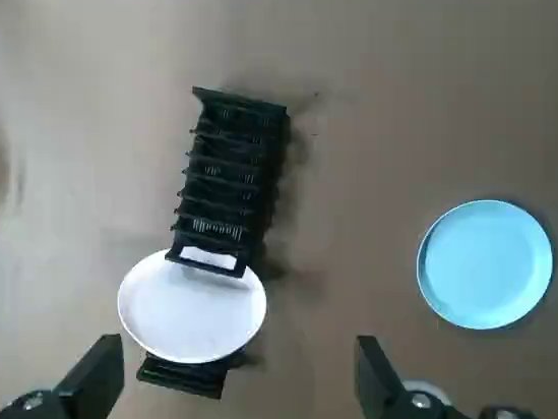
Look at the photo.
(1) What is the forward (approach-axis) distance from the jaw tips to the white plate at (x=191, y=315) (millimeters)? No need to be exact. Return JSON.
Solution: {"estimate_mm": 327}
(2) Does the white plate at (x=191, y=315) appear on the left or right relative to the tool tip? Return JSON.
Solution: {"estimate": "left"}
